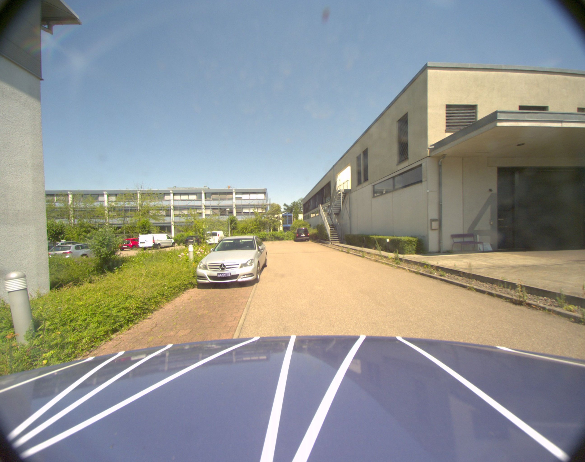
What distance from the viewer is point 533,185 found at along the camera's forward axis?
10.8 metres

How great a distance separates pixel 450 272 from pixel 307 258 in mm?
7156

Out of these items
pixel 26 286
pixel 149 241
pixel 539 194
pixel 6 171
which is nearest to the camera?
pixel 6 171

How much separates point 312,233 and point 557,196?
20.2 m

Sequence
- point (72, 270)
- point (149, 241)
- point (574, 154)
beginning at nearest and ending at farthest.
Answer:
point (574, 154) → point (72, 270) → point (149, 241)

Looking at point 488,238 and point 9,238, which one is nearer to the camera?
point 9,238

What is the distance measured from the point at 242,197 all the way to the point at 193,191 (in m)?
9.40

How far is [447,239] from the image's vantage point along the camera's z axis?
10.1m

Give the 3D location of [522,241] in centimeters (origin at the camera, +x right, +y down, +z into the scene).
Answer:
(1207, 44, 1083)

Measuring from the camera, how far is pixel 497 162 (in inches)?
401

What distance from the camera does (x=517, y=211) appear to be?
35.0ft

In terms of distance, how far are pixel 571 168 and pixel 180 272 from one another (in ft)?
61.9

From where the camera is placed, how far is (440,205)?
9.94 metres

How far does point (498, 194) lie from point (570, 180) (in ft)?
13.6

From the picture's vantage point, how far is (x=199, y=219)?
1296 inches

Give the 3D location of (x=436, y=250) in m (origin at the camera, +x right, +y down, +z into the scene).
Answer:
(7.00, 0.86, 10.06)

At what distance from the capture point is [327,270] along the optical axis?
8577 mm

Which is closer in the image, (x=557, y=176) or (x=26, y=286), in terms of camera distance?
(x=26, y=286)

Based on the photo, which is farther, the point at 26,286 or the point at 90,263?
the point at 90,263

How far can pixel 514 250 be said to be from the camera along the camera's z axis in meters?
10.6

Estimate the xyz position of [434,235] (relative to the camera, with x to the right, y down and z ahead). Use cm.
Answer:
(687, 13, 1001)

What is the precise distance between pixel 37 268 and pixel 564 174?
22.8 meters

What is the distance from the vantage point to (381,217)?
14.4 meters
